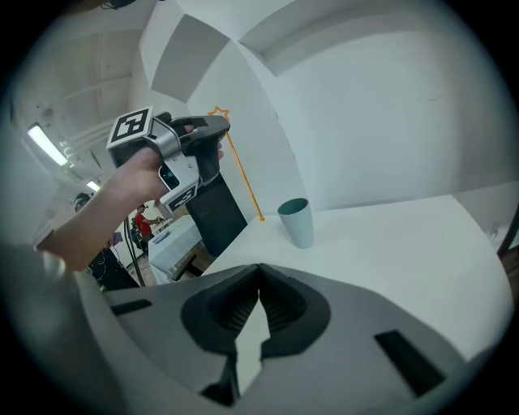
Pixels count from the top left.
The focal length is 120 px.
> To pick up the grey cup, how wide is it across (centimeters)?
Approx. 6 centimetres
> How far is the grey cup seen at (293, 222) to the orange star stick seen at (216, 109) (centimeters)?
Approx. 53 centimetres
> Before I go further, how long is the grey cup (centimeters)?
Approx. 13 centimetres
